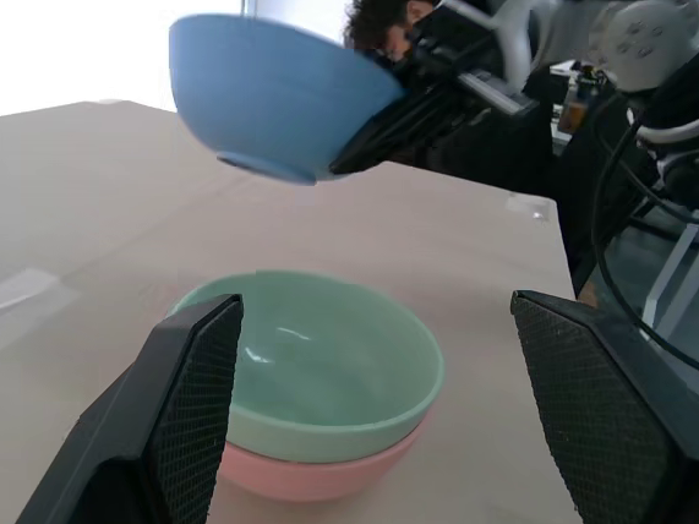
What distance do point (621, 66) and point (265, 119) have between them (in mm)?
231

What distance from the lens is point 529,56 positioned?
261 mm

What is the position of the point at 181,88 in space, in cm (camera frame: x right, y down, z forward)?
(-8.3, -8.6, 23.6)

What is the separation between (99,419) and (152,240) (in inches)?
16.13

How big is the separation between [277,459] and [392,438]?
0.05 meters

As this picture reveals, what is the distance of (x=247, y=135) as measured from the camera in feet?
0.78

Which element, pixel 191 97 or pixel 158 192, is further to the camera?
pixel 158 192

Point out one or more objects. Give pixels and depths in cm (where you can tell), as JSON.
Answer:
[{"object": "person", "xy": [388, 15]}, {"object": "pink bowl", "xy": [310, 473], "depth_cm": 19.3}]

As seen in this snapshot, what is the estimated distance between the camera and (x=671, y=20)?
28.1 cm

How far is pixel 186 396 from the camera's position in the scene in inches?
2.65

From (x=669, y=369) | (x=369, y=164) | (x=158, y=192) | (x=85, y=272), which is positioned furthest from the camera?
(x=158, y=192)

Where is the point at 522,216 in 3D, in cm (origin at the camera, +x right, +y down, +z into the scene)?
(23.5, -6.2, 66.6)

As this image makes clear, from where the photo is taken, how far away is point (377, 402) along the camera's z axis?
27.4 centimetres

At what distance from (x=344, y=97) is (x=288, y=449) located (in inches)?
6.22

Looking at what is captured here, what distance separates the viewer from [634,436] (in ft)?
0.21

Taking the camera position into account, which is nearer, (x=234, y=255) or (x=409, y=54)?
(x=409, y=54)

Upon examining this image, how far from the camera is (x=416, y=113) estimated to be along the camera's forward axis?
0.799ft

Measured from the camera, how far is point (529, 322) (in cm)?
9.7
